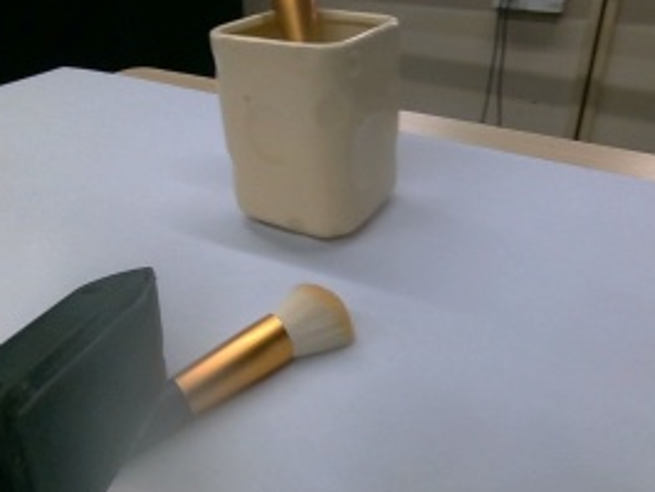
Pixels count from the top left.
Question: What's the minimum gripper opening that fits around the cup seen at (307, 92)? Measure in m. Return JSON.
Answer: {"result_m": 0.094}

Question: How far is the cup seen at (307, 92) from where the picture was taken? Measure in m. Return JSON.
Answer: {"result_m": 0.253}

